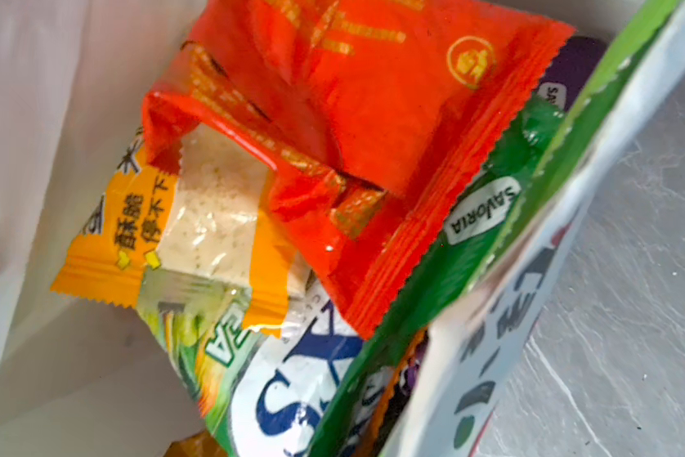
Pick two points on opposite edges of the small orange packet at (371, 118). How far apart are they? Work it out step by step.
Real size ≈ 7.4 cm
Edges: (206, 8), (467, 182)
Size in the image = √((467 − 206)² + (182 − 8)²) = 314 px
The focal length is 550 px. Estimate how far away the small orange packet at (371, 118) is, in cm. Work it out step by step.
Distance = focal length × real size ÷ size in the image = 550 × 7.4 ÷ 314 = 13.0 cm
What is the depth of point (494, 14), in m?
0.133
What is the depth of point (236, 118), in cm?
12.5
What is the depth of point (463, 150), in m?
0.124
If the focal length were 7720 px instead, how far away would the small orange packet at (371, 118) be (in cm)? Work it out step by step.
Distance = focal length × real size ÷ size in the image = 7720 × 7.4 ÷ 314 = 181.9 cm
